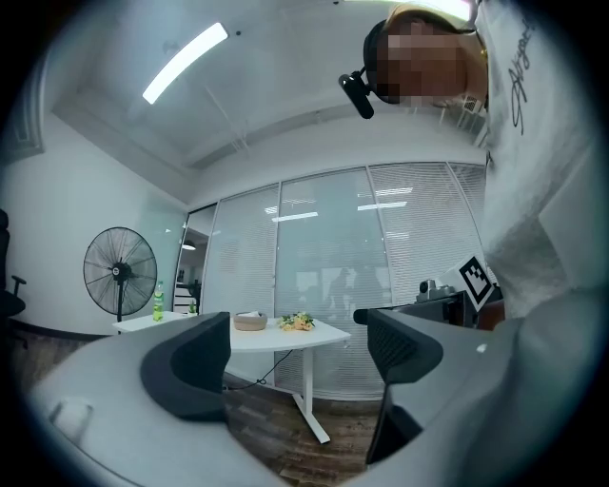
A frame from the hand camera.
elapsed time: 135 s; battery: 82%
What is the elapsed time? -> 135 s
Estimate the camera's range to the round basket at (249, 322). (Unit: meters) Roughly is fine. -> 0.7 m, roughly.
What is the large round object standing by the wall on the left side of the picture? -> It is a black pedestal fan.
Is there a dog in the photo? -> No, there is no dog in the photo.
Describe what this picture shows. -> A wide-angle view past a gripper's two dark jaws shows an office with white tables, glass partitions and a person leaning in at the upper right.
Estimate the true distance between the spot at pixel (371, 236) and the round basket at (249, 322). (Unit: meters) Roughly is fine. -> I get 1.2 m.
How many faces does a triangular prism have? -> Five faces
